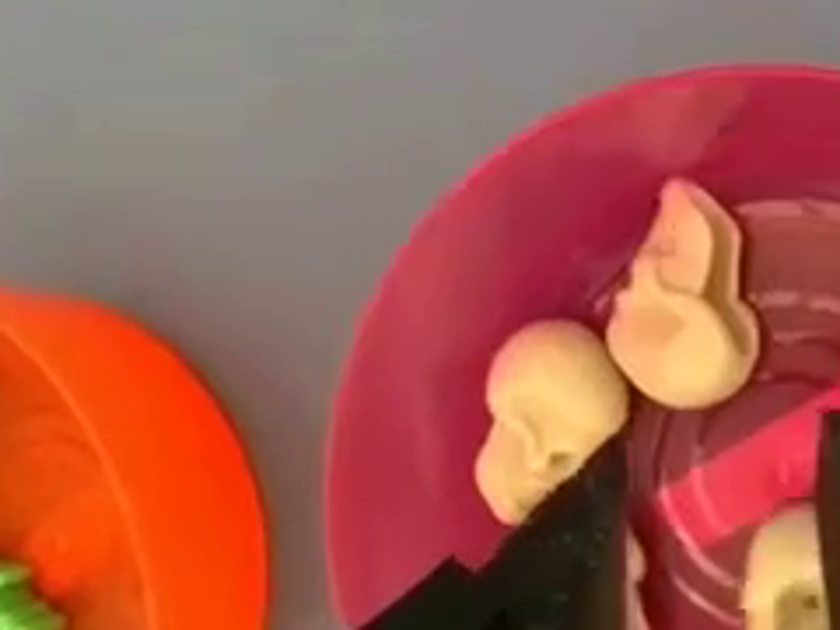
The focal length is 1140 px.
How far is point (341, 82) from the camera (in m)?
0.202
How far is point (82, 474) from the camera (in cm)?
22.2
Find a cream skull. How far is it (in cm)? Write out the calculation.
Pixel: (558, 400)
Opposite edges: (477, 465), (603, 349)
Apparent size = sqrt((603 - 477)^2 + (465 - 349)^2) = 171 px
Physical size: about 2.8 cm
Depth = focal length * physical size / apparent size = 1140 * 2.8 / 171 = 18.7 cm
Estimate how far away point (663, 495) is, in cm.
18.5
